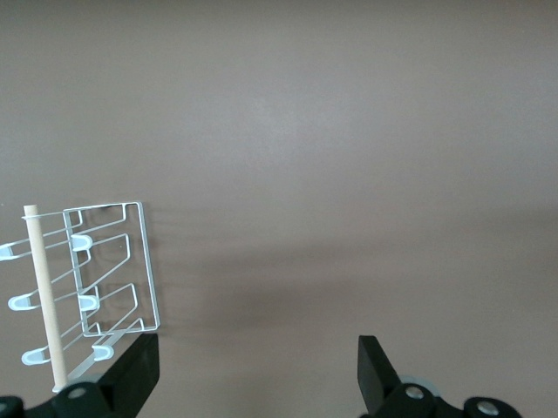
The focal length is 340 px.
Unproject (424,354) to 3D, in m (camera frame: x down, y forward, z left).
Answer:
(0.258, 0.607, -0.258)

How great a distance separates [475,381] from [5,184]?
2.973 feet

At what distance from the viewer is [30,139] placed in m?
0.568

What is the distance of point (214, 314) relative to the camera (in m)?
0.602

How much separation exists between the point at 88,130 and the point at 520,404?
911 mm

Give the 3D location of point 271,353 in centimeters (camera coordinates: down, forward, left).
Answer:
(25.6, 60.9, 1.8)

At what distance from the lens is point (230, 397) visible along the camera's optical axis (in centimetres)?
62.0

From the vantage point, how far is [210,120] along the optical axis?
0.562 metres

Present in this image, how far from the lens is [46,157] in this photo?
57.2 centimetres

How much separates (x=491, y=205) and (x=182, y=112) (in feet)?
1.793

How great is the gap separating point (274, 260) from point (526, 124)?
0.482 metres

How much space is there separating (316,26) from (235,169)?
26.7cm

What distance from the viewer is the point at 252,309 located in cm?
60.0

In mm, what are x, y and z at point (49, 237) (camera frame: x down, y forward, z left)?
(43, 587, 407)

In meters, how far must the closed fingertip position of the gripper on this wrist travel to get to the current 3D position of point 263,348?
0.481

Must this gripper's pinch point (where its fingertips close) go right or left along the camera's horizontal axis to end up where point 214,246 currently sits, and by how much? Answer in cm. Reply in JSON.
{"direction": "left", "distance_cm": 10.6}

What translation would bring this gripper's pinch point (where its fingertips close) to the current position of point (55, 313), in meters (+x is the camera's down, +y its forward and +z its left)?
(0.068, 0.265, 0.280)

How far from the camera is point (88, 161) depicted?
0.572 metres

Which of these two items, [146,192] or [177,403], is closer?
[146,192]

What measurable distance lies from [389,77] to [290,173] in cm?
22.5

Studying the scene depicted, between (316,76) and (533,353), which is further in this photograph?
(533,353)

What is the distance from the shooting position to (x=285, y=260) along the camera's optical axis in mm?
589

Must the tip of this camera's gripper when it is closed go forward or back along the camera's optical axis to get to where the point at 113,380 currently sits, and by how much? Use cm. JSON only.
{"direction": "back", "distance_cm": 4.7}

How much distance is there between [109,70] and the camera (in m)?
0.554

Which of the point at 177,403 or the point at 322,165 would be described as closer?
the point at 322,165
